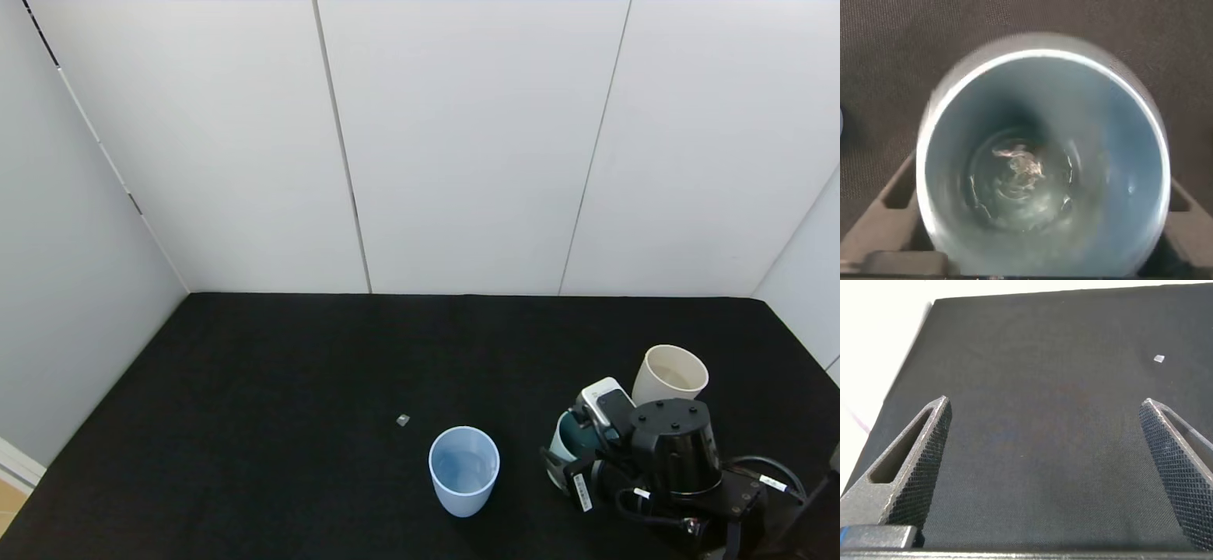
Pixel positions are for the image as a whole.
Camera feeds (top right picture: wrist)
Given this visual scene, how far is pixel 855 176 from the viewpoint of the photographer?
0.155 meters

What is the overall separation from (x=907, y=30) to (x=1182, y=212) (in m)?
0.198

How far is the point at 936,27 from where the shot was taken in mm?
184

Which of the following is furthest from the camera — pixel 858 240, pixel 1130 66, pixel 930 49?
pixel 1130 66

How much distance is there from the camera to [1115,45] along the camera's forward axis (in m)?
0.203

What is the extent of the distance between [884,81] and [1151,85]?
198 mm

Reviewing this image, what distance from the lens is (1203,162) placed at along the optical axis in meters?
0.195

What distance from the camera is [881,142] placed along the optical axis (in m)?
0.162

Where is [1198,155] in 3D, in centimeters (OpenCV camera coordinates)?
(12.8, 1.2, 19.6)

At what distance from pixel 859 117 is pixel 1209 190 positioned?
253mm

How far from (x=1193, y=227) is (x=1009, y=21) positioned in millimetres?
174

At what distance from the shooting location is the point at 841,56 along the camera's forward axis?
0.554ft

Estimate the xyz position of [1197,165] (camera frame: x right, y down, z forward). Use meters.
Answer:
(0.126, 0.019, 0.194)

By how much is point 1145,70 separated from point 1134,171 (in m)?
0.136

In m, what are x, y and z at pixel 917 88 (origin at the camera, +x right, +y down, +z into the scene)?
(-0.077, -0.036, 0.173)

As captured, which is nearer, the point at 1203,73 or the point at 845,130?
the point at 845,130

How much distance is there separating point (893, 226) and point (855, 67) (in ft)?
0.466

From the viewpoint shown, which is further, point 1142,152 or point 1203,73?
point 1203,73

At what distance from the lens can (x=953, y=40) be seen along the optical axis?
0.183 meters

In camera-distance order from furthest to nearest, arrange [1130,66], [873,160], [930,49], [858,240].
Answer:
[1130,66], [930,49], [873,160], [858,240]

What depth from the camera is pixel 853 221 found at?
15.0 centimetres

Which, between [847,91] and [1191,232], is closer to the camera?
[1191,232]

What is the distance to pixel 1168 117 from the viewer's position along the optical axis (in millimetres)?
198
